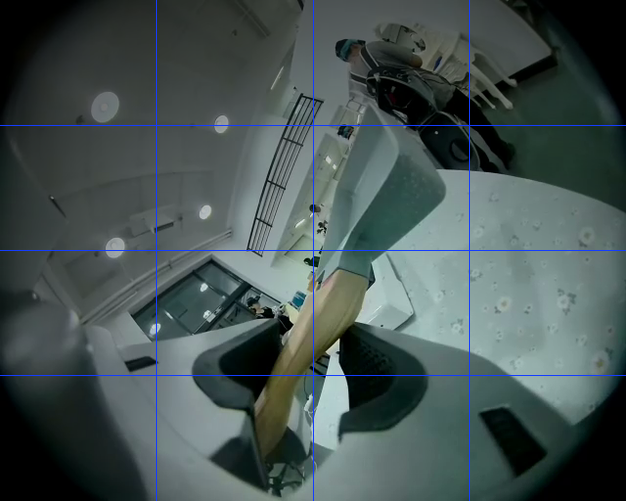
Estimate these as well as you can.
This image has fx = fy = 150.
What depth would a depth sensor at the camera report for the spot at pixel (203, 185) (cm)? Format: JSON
{"value_cm": 461}

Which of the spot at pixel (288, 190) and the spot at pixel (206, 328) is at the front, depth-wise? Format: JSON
{"value": "spot at pixel (206, 328)"}

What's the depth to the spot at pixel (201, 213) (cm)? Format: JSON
{"value_cm": 441}

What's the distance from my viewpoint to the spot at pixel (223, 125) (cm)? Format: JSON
{"value_cm": 321}

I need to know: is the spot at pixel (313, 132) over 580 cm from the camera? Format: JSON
{"value": false}

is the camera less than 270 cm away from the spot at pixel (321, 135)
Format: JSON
{"value": false}

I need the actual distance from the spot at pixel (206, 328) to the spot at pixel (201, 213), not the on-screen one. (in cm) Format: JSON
{"value_cm": 375}

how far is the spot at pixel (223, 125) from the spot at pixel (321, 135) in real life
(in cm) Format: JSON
{"value_cm": 294}

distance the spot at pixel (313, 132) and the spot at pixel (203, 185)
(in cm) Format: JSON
{"value_cm": 434}

